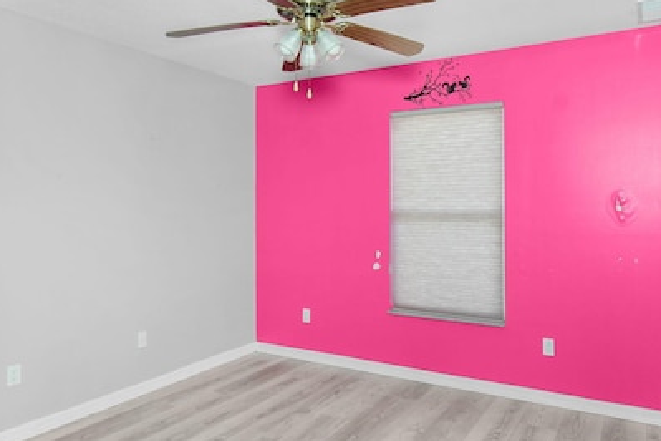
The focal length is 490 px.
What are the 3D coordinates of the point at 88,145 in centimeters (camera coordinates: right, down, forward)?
(-167, -53, 354)

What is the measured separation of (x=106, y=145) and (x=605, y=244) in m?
3.55

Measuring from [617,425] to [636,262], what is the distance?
3.44 ft

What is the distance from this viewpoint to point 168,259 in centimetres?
411

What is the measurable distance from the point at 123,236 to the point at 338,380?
2.01 meters

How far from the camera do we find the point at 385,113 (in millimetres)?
4058

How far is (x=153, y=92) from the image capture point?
393 centimetres

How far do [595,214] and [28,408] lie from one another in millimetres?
3841

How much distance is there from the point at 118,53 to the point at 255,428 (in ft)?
9.20

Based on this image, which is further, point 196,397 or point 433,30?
point 196,397

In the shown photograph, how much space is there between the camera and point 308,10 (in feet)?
6.45

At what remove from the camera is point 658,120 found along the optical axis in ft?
9.58

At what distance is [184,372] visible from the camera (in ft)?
13.8

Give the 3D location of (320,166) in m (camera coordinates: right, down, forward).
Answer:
(-0.08, -0.49, 4.45)

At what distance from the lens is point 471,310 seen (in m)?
3.74

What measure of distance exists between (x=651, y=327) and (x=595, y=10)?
201 centimetres

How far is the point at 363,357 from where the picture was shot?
424 cm

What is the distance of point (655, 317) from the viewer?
9.73ft

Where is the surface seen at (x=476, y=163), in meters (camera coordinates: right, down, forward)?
(1.14, -0.44, 3.67)

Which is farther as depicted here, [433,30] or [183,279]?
[183,279]

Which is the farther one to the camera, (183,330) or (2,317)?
(183,330)
